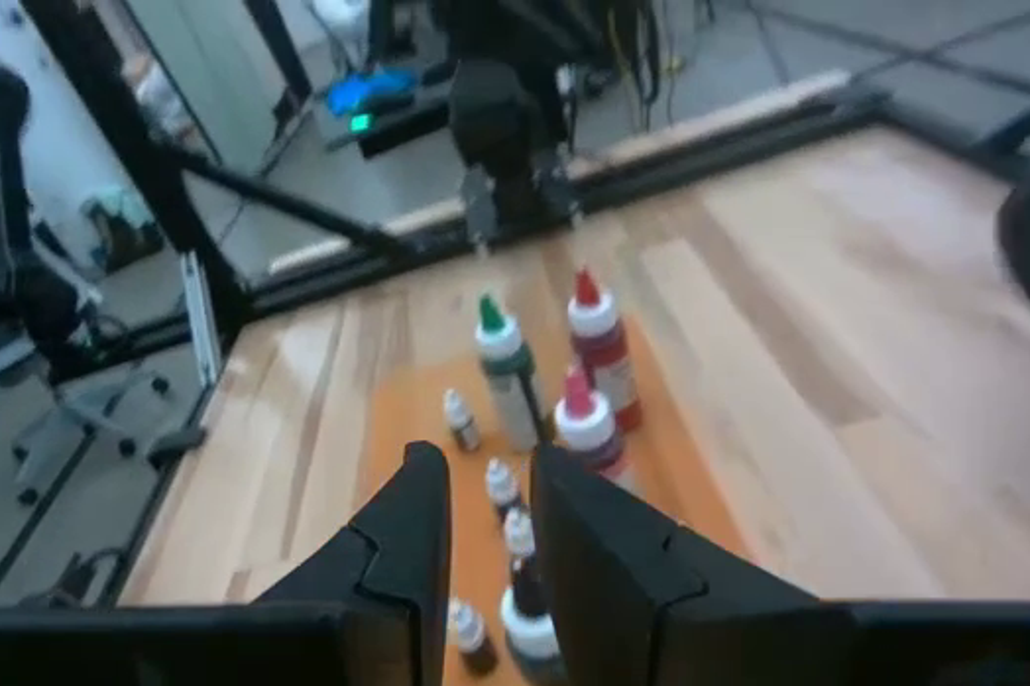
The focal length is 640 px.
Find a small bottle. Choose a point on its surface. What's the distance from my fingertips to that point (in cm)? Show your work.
Where the fingertips would meet: at (491, 469), depth ≈ 10.9 cm
Small bottle: at (458, 415), depth ≈ 45.1 cm
Forward = object depth - fingertip depth = 45.1 - 10.9 = 34.2 cm
Right of the fingertips ≈ 1.0 cm
Down from the fingertips ≈ 2.1 cm
Straight-line distance = √(forward² + right² + down²) = √(34.2² + 1.0² + 2.1²) = 34.3 cm
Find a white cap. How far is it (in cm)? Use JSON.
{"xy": [502, 484], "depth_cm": 38.1}
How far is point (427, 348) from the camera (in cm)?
60.0
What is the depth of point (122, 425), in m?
2.583
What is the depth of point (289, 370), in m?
0.658
